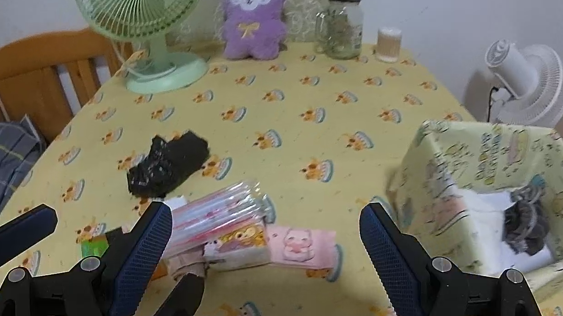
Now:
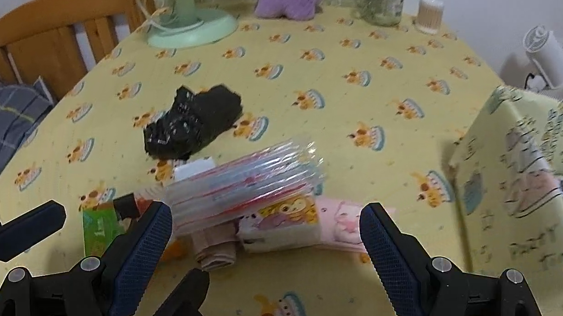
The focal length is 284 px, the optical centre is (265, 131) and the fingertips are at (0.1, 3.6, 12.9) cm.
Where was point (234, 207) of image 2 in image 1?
[200, 235]
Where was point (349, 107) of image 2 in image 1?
[303, 144]
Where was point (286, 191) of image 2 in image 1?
[240, 221]
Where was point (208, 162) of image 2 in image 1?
[180, 200]
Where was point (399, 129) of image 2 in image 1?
[347, 161]
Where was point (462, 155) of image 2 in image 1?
[398, 182]
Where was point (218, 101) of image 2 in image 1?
[187, 147]
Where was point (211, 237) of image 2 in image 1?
[183, 260]
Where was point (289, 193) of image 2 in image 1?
[243, 222]
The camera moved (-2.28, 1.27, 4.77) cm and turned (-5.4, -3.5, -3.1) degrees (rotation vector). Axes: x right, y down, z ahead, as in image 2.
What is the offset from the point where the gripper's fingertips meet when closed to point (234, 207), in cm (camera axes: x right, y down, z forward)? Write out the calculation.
Match in image 1: (200, 235)
Lens distortion: too large to triangulate
Estimated depth ≈ 16.6 cm
Right of the camera ≈ -1.9 cm
Down from the camera ≈ 4.6 cm
From the fingertips = (right, down, depth) - fingertips = (-1.9, 4.6, 16.6) - (0.1, 3.6, 12.9) = (-2.0, 1.0, 3.7) cm
Between the fingers? no
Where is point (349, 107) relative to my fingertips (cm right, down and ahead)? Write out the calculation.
Match in image 1: (303, 144)
Lens distortion: too large to triangulate
Estimated depth ≈ 29.9 cm
Right of the camera ≈ 9.2 cm
Down from the camera ≈ -2.6 cm
From the fingertips = (right, down, depth) - fingertips = (9.2, -2.6, 29.9) - (0.1, 3.6, 12.9) = (9.1, -6.2, 17.0) cm
Between the fingers? no
